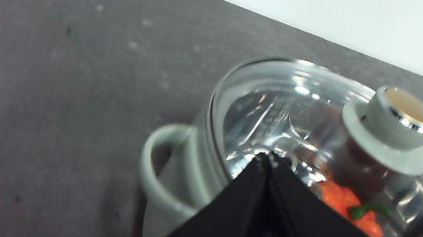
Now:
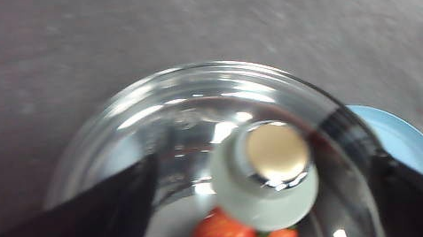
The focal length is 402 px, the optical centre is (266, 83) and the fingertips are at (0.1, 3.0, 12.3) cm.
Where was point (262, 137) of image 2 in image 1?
[397, 95]
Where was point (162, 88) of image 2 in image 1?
[298, 71]
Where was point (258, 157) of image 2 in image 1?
[395, 102]
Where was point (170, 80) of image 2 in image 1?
[304, 69]
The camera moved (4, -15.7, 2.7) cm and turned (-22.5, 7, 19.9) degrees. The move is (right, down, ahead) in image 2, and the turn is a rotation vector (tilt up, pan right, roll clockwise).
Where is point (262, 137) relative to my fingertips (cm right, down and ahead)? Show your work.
In image 1: (397, 95)
Lens distortion: small
With the camera's turn undone = (397, 95) rotated by (22.5, -7, -19.9) degrees = (322, -105)
Disparity in y = -105 - 137 = -242 px
Pixels from centre = -105 - 83 = -188 px
Depth = (focal length * move down - pixels from centre * move ahead) / disparity = (402 * (-15.7) - (-188) * 2.7) / (-242) = (-6311.4 - (-507.6)) / (-242) = -5803.8 / (-242) = 24.0 cm
Right of the camera = (x - centre x) * depth / focal length = (262 - 266) * 24.0 / 402 = -0.2 cm
Down from the camera = (y - centre y) * depth / focal length = (137 - 83) * 24.0 / 402 = 3.2 cm
From the fingertips = (right, down, depth) - fingertips = (-0.2, 3.2, 24.0) - (0.1, 3.0, 12.3) = (-0.3, 0.2, 11.7) cm
Is that point where the fingertips would close? no
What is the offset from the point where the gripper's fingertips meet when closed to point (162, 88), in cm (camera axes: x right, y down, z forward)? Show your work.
In image 1: (298, 71)
Lens distortion: small
With the camera's turn undone = (298, 71) rotated by (22.5, -7, -19.9) degrees = (214, -97)
Disparity in y = -97 - 88 = -185 px
Pixels from centre = -97 - 83 = -180 px
Depth = (focal length * move down - pixels from centre * move ahead) / disparity = (402 * (-15.7) - (-180) * 2.7) / (-185) = (-6311.4 - (-486)) / (-185) = -5825.4 / (-185) = 31.5 cm
Right of the camera = (x - centre x) * depth / focal length = (162 - 266) * 31.5 / 402 = -8.1 cm
Down from the camera = (y - centre y) * depth / focal length = (88 - 83) * 31.5 / 402 = 0.4 cm
From the fingertips = (right, down, depth) - fingertips = (-8.1, 0.4, 31.5) - (0.1, 3.0, 12.3) = (-8.2, -2.6, 19.2) cm
Is that point where the fingertips would close? no
